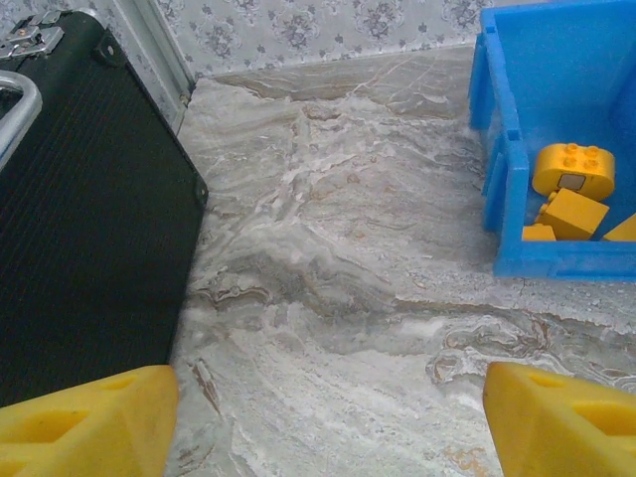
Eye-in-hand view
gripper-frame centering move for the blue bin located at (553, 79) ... Right: 229 mm / up: 49 mm.
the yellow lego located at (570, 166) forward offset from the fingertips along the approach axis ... 260 mm.
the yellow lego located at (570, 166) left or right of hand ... Right.
